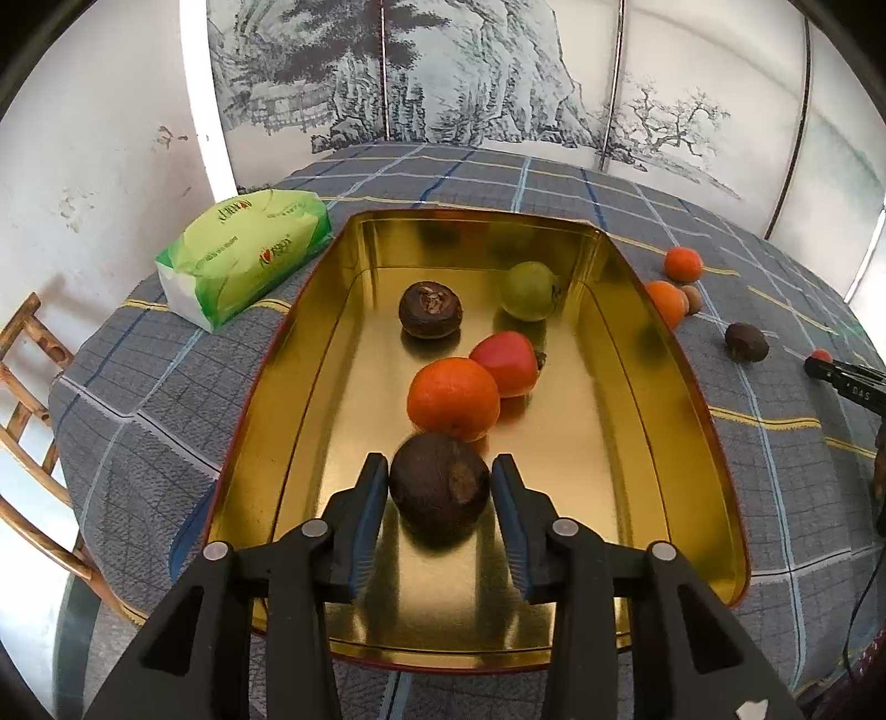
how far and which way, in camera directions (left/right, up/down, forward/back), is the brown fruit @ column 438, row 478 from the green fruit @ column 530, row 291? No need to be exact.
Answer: Left: 0.05 m, down: 0.08 m and back: 0.08 m.
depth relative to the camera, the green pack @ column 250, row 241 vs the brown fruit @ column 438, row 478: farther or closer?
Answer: Farther.
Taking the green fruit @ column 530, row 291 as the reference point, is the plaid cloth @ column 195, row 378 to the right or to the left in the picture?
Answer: Left.
